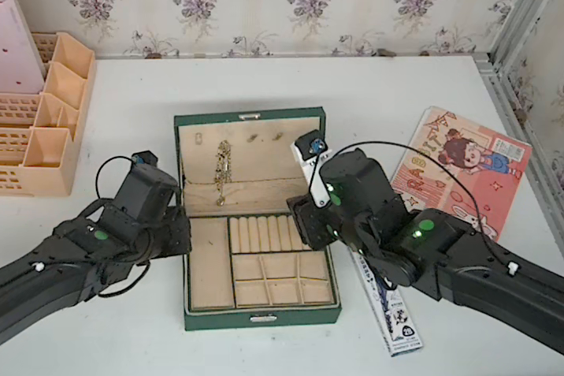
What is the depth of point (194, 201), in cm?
93.8
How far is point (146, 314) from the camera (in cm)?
88.1
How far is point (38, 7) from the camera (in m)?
1.196
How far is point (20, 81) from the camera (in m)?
1.037
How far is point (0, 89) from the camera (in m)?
1.052
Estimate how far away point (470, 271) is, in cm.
54.0
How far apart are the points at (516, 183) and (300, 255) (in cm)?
44.8
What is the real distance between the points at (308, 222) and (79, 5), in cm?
68.9
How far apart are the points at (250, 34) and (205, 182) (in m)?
0.435
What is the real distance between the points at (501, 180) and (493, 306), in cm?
58.4
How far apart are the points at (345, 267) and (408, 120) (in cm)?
34.3
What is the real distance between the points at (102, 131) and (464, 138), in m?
0.694
